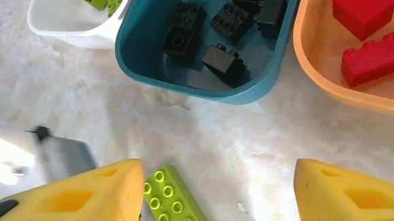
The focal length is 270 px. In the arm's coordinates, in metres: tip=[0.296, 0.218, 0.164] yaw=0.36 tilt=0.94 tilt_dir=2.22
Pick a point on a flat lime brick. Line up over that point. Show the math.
Flat lime brick: at (175, 202)
Going straight down, the gripper lands at: (285, 184)
Gap right in the picture ~ -0.090 m
Gap up in the picture ~ -0.013 m
Picture right, in the arm's axes = (cos(yaw), sin(yaw)) = (cos(0.36), sin(0.36)) = (0.936, 0.352)
Picture up, in the arm's axes = (-sin(yaw), cos(yaw)) = (-0.352, 0.936)
Move = gap right * picture right + gap up * picture up = -0.090 * (0.936, 0.352) + (-0.013) * (-0.352, 0.936) = (-0.080, -0.044) m
Target = tip + move = (0.296, 0.218) + (-0.080, -0.044) = (0.216, 0.174) m
Length of the move = sqrt((-0.080)**2 + (-0.044)**2) = 0.091 m
Lined up already (within 0.02 m)? 0.091 >= 0.02, so no
